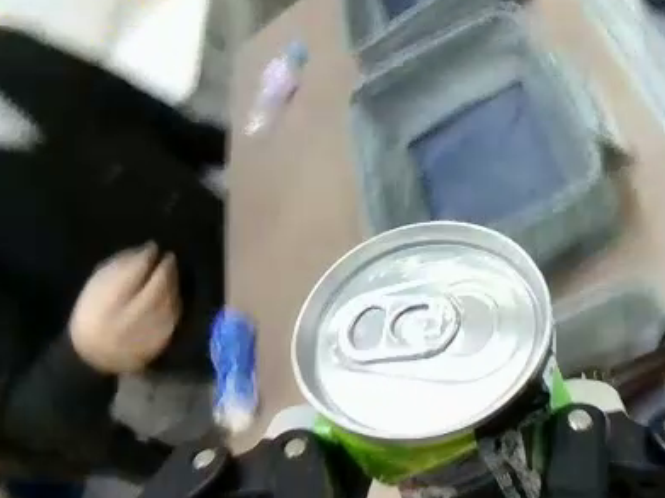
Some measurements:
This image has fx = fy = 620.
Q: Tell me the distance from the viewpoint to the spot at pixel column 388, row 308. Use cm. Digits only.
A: 12.2
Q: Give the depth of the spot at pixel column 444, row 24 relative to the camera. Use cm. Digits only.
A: 73.4
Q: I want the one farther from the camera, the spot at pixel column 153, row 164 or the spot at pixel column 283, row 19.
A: spot at pixel column 283, row 19
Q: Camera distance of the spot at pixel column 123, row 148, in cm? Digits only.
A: 92.1
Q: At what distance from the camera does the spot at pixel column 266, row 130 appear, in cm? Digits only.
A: 99.1
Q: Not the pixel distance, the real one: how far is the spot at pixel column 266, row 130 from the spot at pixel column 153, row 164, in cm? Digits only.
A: 19.1
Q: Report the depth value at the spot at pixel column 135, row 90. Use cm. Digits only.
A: 100.2
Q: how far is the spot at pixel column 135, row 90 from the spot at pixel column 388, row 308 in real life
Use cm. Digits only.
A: 98.8
